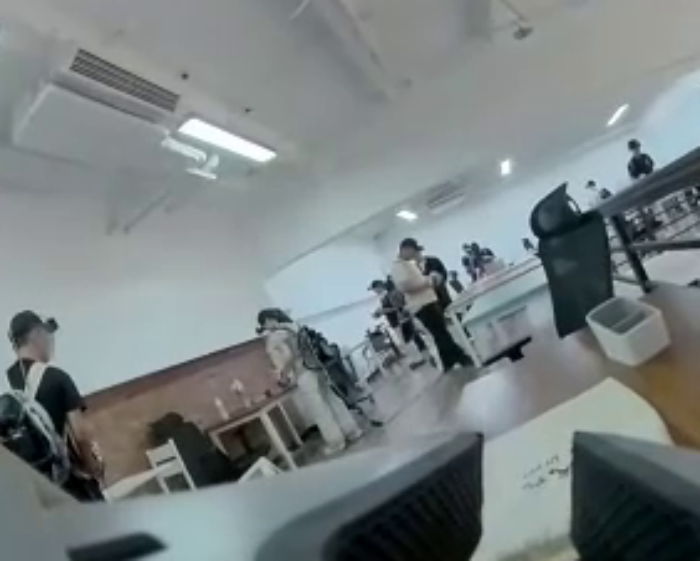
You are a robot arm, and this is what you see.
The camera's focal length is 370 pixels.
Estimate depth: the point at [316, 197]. The distance from the camera to the point at [316, 197] comes out to 4.80 m.
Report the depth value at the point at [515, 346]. Along the camera's viewing axis, the point at [515, 346] is 1.47 m out.
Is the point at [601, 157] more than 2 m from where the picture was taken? yes
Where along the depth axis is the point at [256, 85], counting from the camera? The camera is separated from the point at [256, 85] by 3.51 m.
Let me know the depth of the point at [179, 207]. From the look of it, the point at [179, 207] is 4.61 m from the camera.
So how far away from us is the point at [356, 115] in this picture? Seen from the camera, the point at [356, 115] lies at a depth of 4.44 m.
